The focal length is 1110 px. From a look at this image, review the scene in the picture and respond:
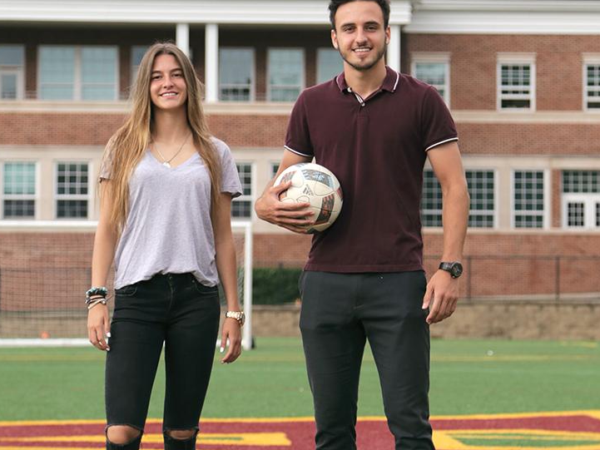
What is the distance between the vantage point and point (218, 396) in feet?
38.1

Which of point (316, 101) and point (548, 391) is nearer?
point (316, 101)

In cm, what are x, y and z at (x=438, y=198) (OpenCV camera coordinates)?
(443, -85, 3528)

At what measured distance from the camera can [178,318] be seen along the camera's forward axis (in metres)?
4.82

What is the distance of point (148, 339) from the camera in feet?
15.6

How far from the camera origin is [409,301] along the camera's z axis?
4648 mm

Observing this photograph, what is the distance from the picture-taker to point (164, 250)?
4813 millimetres

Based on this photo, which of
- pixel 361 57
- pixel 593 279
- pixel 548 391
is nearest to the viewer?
pixel 361 57

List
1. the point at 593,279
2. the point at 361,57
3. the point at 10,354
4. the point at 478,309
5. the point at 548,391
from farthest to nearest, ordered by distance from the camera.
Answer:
the point at 593,279 → the point at 478,309 → the point at 10,354 → the point at 548,391 → the point at 361,57

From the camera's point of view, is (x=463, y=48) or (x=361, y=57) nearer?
(x=361, y=57)

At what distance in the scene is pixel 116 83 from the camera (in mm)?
36158

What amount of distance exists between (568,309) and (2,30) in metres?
20.7

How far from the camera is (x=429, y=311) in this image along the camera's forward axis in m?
4.64

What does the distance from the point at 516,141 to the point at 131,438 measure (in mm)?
31586

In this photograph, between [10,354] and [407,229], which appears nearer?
[407,229]

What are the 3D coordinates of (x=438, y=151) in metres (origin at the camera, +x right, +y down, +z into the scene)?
(0.60, -0.31, 4.75)

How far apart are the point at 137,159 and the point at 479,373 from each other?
420 inches

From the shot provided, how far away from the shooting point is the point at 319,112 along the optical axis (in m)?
4.86

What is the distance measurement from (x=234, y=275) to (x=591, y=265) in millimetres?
28638

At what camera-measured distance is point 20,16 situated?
112ft

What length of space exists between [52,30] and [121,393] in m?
32.9

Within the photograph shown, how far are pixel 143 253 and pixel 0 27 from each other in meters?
33.0

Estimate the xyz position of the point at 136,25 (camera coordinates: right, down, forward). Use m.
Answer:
(-5.30, -6.45, 35.63)
